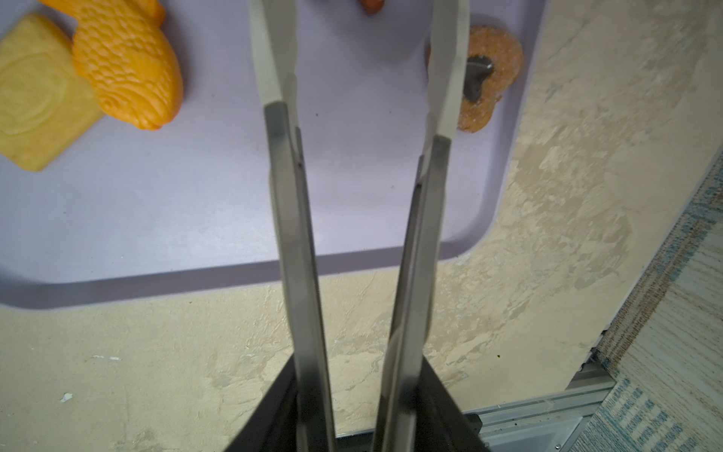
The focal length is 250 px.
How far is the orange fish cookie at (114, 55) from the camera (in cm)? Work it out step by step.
True span ≈ 3.7 cm
Edges: (79, 74), (161, 32)
Apparent span = √((161 − 79)² + (74 − 32)²) = 92 px
Depth = focal length × true span / apparent span = 250 × 3.7 / 92 = 10.1 cm
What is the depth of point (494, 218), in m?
0.180
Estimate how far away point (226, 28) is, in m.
0.120
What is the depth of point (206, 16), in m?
0.117
